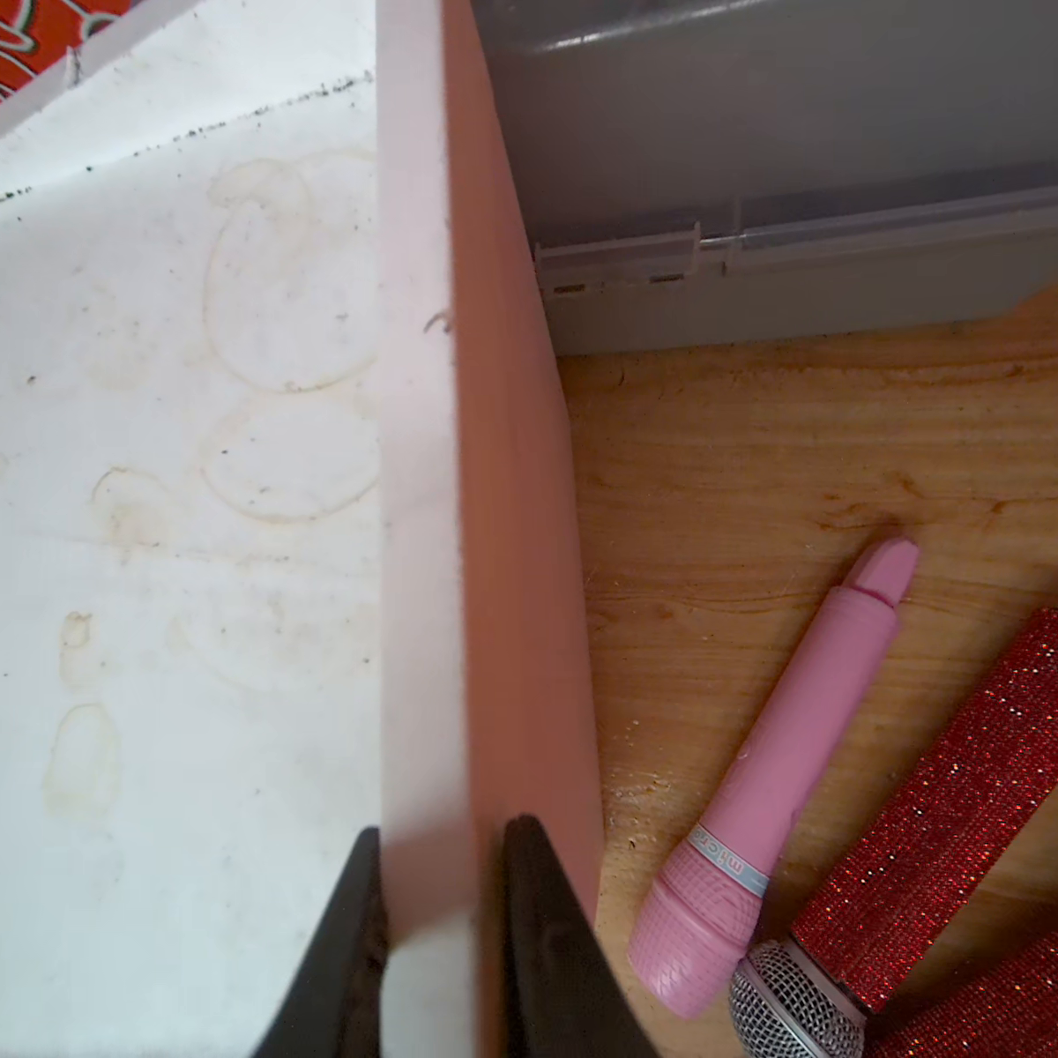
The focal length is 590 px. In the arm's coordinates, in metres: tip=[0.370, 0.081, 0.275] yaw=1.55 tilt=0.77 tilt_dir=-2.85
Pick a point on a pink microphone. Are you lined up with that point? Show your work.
Pink microphone: pixel (803, 760)
Where the gripper would land if it went straight down: (457, 855)
Offset right in the picture: about 0.101 m
Offset up in the picture: about -0.006 m, ignoring height (the point only appears above the landing spot because of the viewpoint)
Picture right, in the arm's axes = (cos(yaw), sin(yaw)) = (cos(1.55), sin(1.55)) = (0.021, 1.000)
Picture up, in the arm's axes = (-sin(yaw), cos(yaw)) = (-1.000, 0.021)
Move = offset right * picture right + offset up * picture up = 0.101 * (0.021, 1.000) + (-0.006) * (-1.000, 0.021) = (0.008, 0.101) m
Goal = tip + move = (0.370, 0.081) + (0.008, 0.101) = (0.378, 0.182) m
Distance to move = sqrt(0.008^2 + 0.101^2) = 0.101 m
Lined up (within 0.02 m)? 0.101 >= 0.02, so no
